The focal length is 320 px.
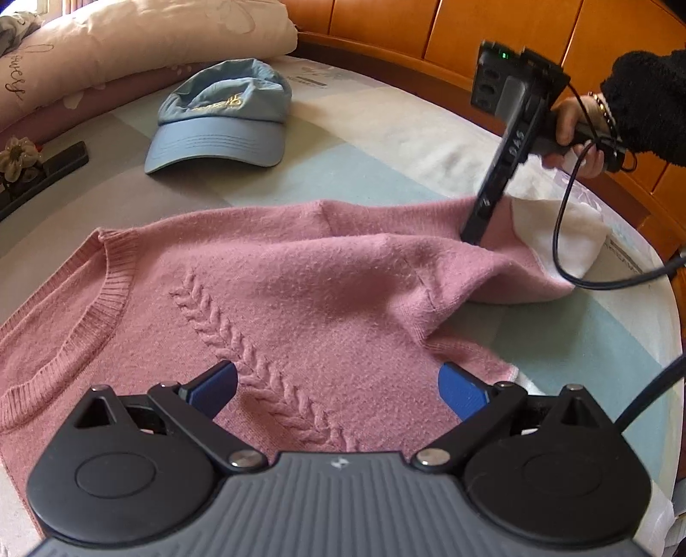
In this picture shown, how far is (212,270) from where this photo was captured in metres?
0.194

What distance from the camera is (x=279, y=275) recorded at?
0.194 metres

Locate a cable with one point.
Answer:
[602,285]

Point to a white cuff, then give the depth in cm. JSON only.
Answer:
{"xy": [566, 240], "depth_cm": 29.4}

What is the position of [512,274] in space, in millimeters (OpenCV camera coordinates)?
(113, -10, 188)

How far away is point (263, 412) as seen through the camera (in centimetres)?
14.7

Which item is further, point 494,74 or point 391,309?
point 494,74

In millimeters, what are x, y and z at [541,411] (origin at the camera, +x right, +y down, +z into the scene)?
(64, 39, 82)

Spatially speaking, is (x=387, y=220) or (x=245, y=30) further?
(x=245, y=30)

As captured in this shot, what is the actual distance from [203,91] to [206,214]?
8.47 inches

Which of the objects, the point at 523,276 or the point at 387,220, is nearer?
the point at 523,276

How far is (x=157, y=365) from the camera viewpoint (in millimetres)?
152

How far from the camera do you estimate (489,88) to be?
26.0 centimetres

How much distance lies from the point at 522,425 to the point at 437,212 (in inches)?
8.58

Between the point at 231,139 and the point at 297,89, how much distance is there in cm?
27.0

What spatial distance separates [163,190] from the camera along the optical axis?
250 mm

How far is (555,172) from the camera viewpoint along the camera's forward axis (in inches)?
16.57

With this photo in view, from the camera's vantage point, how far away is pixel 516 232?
0.278m

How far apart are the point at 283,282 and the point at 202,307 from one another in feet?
0.170

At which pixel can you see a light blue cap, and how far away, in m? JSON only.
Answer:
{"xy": [223, 120], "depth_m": 0.275}
